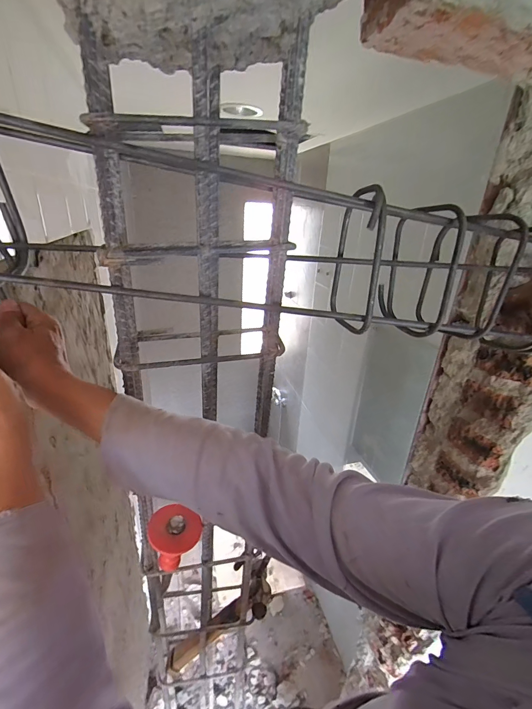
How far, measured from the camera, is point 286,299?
229.3 cm

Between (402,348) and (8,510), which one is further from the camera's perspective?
(402,348)

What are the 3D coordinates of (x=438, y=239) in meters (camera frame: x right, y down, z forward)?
(0.238, -0.158, 0.455)

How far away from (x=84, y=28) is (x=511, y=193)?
0.542 meters

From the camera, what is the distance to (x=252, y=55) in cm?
31.4

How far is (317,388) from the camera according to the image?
2.010 m

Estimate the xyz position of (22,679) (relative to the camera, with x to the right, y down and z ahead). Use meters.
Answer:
(-0.161, 0.215, 0.218)

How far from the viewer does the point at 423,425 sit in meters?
0.687

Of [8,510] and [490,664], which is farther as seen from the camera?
[8,510]

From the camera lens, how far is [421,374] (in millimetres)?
1189

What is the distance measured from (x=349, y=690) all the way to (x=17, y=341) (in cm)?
142.5

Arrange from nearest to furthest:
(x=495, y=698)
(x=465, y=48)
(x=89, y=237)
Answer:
(x=495, y=698)
(x=465, y=48)
(x=89, y=237)

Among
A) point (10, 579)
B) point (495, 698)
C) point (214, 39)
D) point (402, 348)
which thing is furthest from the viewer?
point (402, 348)

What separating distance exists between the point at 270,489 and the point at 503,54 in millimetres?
483

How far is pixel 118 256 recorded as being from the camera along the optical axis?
0.311 metres

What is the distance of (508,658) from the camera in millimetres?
167

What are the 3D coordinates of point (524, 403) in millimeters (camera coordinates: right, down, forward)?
(407, 77, 521)

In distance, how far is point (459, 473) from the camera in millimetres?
612

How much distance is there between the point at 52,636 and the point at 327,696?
2192mm

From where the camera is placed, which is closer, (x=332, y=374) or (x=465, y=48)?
(x=465, y=48)

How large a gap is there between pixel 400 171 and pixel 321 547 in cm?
125.2

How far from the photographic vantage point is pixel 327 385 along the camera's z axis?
1.930 meters

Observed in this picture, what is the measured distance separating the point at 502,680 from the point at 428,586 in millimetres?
49
